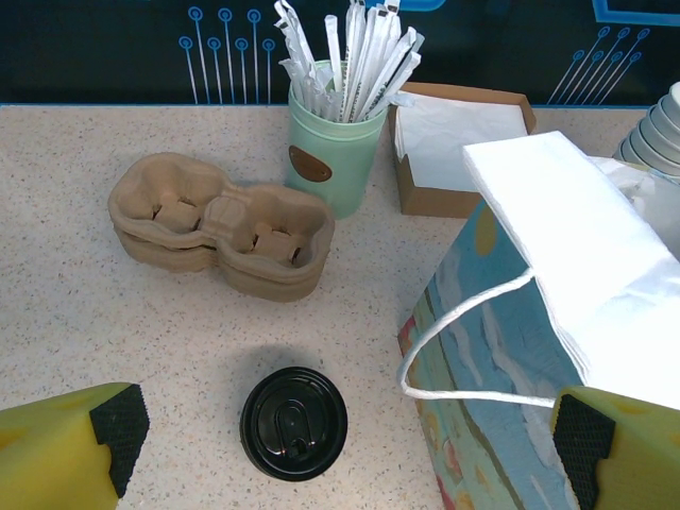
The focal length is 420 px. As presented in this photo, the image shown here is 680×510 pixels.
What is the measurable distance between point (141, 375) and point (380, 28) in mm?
417

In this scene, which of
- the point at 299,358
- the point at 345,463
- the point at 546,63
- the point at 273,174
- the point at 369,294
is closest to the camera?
the point at 345,463

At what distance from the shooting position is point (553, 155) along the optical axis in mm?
211

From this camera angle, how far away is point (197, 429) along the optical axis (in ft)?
1.259

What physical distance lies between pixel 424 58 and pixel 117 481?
0.674m

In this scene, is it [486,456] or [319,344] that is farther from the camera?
[319,344]

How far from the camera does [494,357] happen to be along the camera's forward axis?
0.238m

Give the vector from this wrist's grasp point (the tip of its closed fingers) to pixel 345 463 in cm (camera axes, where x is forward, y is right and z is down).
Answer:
(29.1, 0.4, 16.1)

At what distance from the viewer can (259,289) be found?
40.2 centimetres

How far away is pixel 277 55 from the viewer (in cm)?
59.2

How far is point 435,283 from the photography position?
0.337m

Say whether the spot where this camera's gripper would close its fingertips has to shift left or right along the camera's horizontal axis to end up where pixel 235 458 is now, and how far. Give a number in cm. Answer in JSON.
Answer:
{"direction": "left", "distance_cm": 9.7}

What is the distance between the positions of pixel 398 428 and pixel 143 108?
21.59 inches

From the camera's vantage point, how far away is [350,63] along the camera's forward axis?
1.406ft

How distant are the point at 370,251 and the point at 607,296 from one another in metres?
0.347

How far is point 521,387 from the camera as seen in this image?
0.215 m

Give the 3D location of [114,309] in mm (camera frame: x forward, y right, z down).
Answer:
(434, -238, 58)

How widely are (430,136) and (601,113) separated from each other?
0.393 m

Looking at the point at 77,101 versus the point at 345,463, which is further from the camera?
the point at 77,101

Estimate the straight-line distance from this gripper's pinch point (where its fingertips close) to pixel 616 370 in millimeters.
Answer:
131

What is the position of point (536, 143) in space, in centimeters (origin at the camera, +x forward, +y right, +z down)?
(21.2, 10.1, -5.7)

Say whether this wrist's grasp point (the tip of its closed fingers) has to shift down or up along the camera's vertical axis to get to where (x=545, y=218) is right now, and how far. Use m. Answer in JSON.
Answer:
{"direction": "up", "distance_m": 0.051}

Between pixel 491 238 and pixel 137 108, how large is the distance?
22.07 inches

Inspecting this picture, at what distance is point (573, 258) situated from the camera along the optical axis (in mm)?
181

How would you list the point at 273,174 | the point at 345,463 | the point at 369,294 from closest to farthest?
the point at 345,463
the point at 369,294
the point at 273,174

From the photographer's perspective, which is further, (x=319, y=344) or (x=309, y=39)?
(x=309, y=39)

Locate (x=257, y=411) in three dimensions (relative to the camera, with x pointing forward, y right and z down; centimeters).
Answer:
(34.7, -6.9, 13.2)
